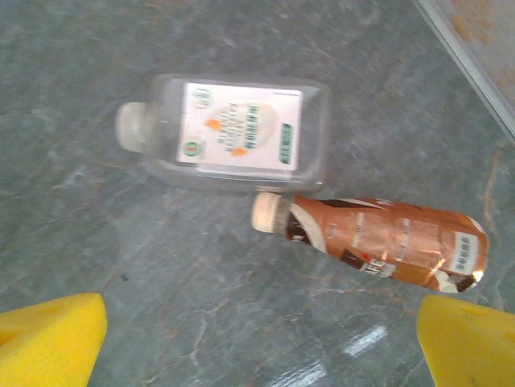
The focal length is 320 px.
1. to reach the brown bottle located at (433, 249) do the jaws go right? Format: JSON
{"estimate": true}
2. What's the distance between the gripper's fingertips and the cream cap located at (267, 201)? Give it in cm. Format: JSON
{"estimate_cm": 15.6}
